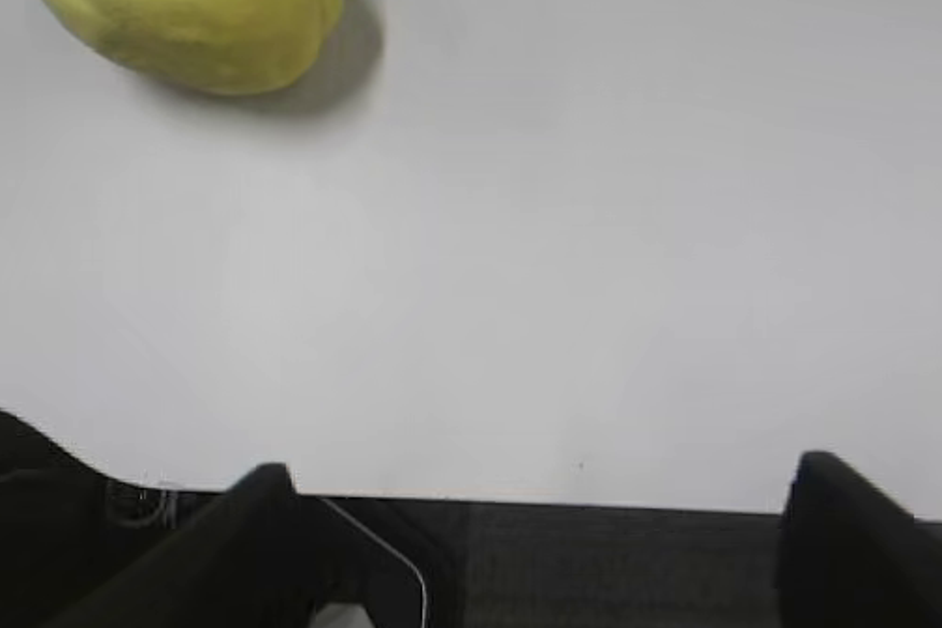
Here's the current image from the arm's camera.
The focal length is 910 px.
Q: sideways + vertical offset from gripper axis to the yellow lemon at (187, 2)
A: 0.096 m left / 0.054 m up
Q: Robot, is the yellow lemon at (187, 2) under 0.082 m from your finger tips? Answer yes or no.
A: no
